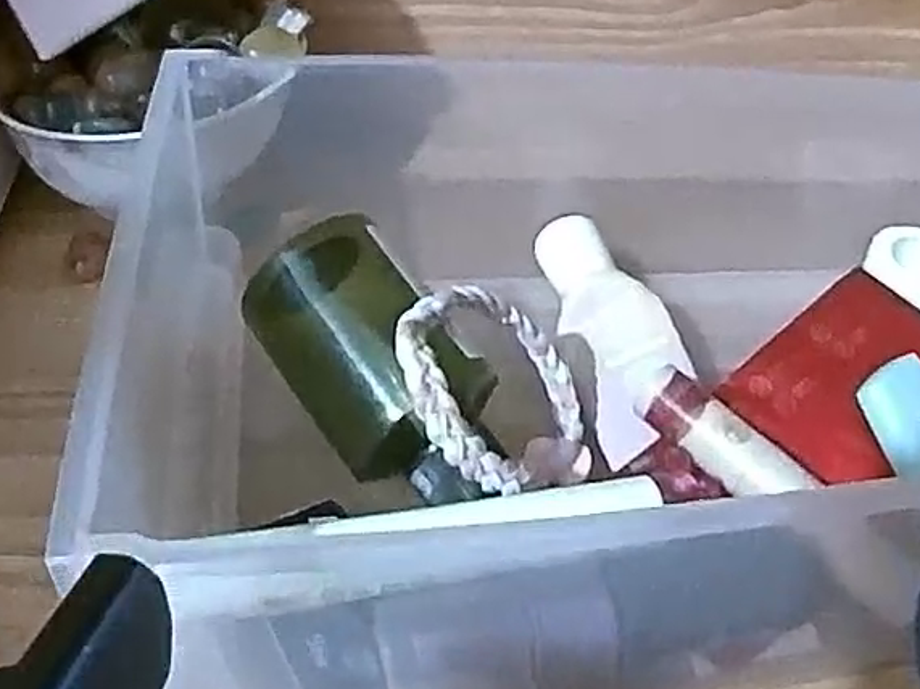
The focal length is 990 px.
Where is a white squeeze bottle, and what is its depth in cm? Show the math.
Pixel: (593, 290)
Edges: (595, 429), (686, 351)
Size in the image = sqrt((686 - 595)^2 + (429 - 351)^2) = 120 px
Physical size ≈ 3.2 cm
Distance from the camera = focal length * physical size / size in the image = 990 * 3.2 / 120 = 26.4 cm
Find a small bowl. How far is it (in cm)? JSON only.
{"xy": [82, 166], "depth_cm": 26.8}
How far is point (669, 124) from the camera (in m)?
0.288
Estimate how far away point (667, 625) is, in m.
0.175
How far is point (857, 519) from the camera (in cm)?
16.0
